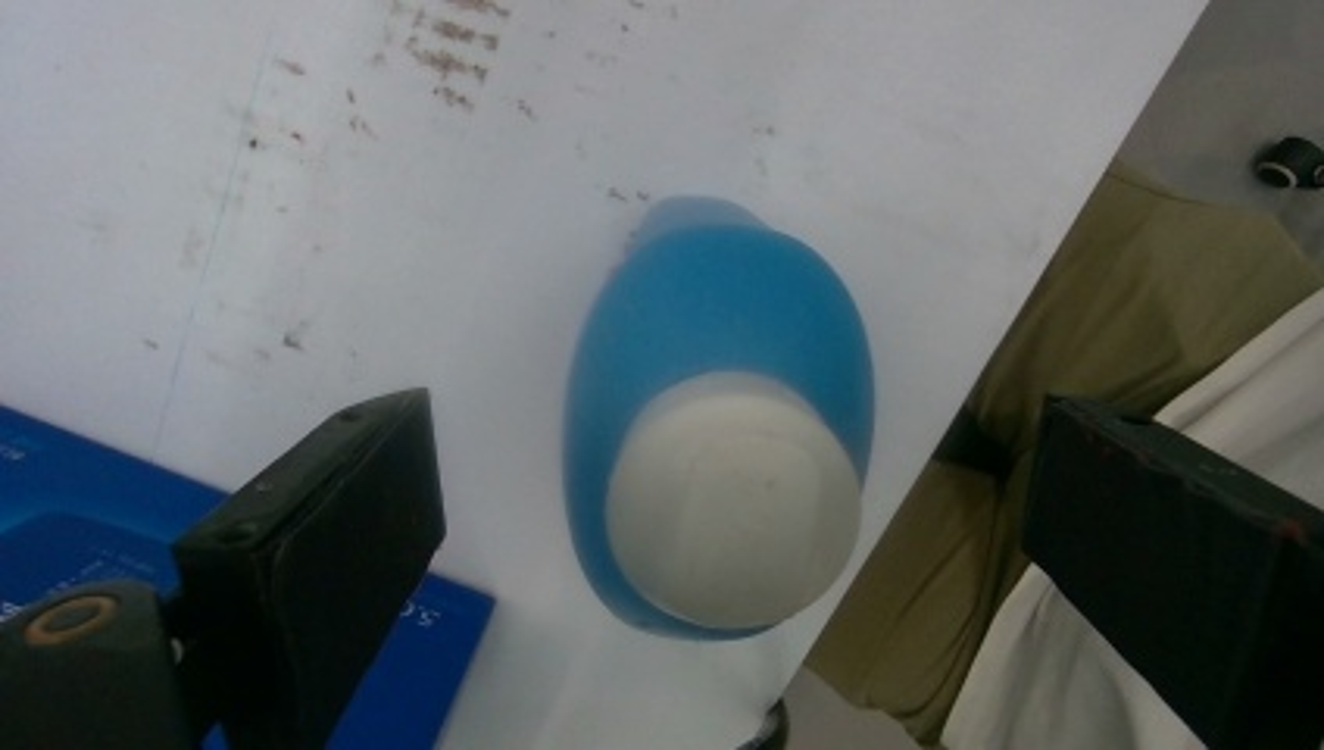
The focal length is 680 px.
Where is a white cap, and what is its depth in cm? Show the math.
Location: (732, 492)
Endpoints: (677, 616), (789, 392)
Apparent size = sqrt((789 - 677)^2 + (616 - 392)^2) = 250 px
Actual size ≈ 3.2 cm
Depth = focal length * actual size / apparent size = 680 * 3.2 / 250 = 8.7 cm
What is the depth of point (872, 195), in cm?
25.6
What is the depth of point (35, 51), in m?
0.243
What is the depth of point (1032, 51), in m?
0.243
